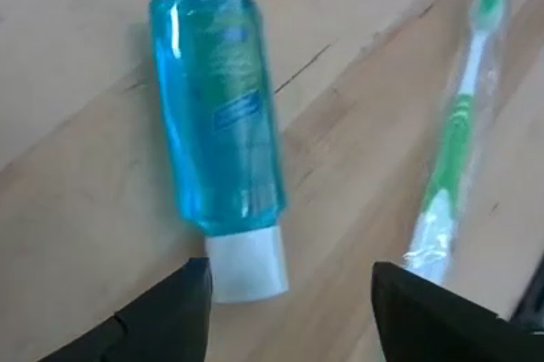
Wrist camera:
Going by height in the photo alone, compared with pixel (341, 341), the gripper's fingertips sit higher.
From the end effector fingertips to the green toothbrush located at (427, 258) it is 8.4 cm.
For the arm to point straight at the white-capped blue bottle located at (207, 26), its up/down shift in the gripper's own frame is 5.9 cm up.
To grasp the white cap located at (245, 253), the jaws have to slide left.
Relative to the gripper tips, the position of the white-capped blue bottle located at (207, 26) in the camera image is higher.
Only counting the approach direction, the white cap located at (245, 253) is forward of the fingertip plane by 1.4 cm.
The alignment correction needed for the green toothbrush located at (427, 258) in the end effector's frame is 5.7 cm right and 2.3 cm down.
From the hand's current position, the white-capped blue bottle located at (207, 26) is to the left.
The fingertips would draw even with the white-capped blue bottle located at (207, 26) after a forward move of 3.5 cm.
